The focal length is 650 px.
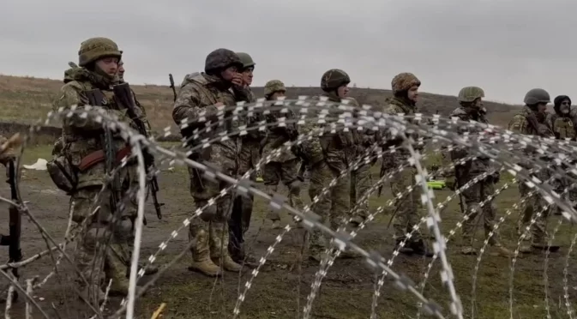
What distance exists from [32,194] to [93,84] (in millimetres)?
6852

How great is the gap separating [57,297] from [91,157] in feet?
3.86

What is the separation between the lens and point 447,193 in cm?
1283

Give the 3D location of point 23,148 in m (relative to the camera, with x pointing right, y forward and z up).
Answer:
(-0.83, 2.03, 0.03)

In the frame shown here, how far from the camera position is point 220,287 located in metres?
5.41

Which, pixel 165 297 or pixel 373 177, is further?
pixel 373 177

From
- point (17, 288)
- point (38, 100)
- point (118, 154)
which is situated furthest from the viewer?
point (38, 100)

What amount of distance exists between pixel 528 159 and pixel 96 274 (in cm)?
172

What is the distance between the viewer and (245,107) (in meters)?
2.38

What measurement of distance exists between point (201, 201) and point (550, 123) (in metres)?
5.58

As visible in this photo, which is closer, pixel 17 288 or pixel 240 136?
pixel 17 288

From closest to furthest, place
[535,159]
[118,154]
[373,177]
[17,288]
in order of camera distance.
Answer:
[17,288] → [535,159] → [118,154] → [373,177]

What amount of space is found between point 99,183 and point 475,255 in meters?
4.52

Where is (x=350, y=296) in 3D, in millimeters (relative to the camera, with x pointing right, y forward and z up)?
(521, 5445, -1153)

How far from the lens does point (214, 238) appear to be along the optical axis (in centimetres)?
598

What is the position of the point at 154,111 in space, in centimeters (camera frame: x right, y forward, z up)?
(-615, 2970, 219)

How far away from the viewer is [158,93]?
4122 centimetres

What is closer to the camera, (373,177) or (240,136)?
(240,136)

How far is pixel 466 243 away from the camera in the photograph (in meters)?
8.00

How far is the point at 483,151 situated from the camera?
6.40 ft

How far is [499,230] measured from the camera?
895 cm

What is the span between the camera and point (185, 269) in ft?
19.9

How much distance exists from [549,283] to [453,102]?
98.4ft
